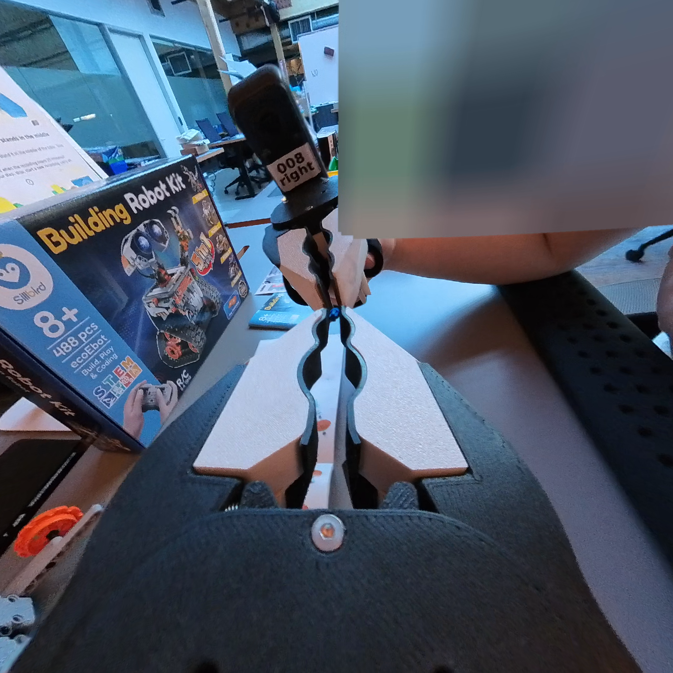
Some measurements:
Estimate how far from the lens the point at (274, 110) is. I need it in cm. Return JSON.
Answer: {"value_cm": 19.9}
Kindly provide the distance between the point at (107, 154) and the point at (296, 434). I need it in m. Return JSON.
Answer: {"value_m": 2.875}
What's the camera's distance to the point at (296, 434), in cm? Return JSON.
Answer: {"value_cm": 7.2}
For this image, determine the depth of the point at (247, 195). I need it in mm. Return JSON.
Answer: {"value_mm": 4403}
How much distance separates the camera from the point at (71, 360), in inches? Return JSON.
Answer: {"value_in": 9.2}
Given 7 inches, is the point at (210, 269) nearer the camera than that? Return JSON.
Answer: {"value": false}
